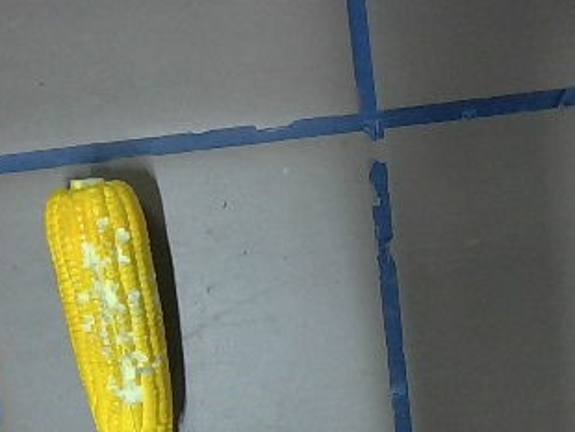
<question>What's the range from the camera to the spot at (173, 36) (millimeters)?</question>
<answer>That's 465 mm.</answer>
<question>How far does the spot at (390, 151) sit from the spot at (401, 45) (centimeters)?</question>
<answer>5.5 cm</answer>
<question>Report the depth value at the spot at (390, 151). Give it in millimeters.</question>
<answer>Around 469 mm.</answer>
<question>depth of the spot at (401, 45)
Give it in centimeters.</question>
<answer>46.0 cm, roughly.</answer>
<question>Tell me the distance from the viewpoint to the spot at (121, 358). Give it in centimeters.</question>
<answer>Around 44.5 cm.</answer>
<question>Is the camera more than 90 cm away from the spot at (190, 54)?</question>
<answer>no</answer>
